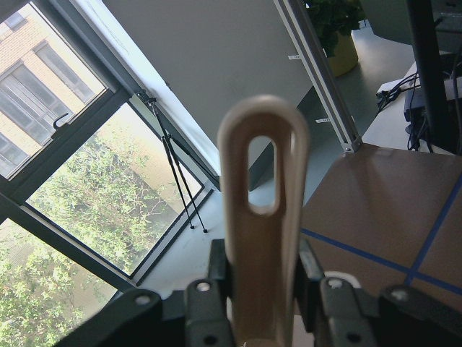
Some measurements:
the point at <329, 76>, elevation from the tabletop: 18.9 cm
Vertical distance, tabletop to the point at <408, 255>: 0.0 cm
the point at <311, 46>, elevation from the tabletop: 25.7 cm
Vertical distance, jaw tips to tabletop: 39.6 cm
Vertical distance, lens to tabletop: 51.7 cm
